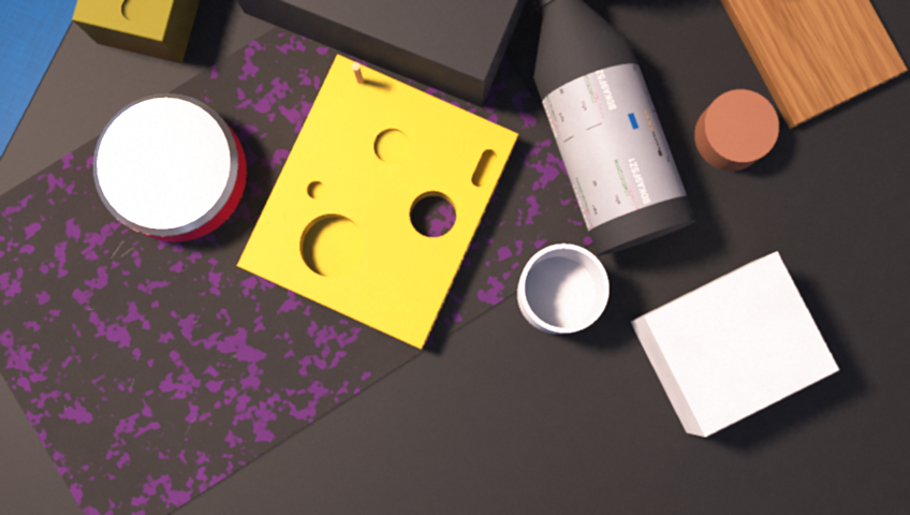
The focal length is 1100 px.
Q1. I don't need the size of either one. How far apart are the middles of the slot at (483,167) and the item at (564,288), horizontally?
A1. ~3.4 inches.

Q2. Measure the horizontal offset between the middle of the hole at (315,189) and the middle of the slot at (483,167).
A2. ~4.0 inches.

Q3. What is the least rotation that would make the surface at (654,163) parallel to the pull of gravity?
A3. ~64 deg.

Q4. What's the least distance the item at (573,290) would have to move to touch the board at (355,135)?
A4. ~1.4 inches.

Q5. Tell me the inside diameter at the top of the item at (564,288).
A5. ~1.8 inches.

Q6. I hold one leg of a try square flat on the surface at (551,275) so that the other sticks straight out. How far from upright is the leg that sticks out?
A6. ~0 deg.

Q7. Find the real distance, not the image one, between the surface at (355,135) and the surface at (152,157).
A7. ~4.7 inches.

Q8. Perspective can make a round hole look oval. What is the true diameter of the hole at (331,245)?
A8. ~1.5 inches.

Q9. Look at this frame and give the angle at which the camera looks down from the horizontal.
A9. ~84 deg.

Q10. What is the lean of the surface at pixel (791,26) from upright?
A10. ~90 deg.

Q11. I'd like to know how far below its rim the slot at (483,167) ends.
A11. ~0.4 inches.

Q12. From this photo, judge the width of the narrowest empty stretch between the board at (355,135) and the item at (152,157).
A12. ~0.7 inches.

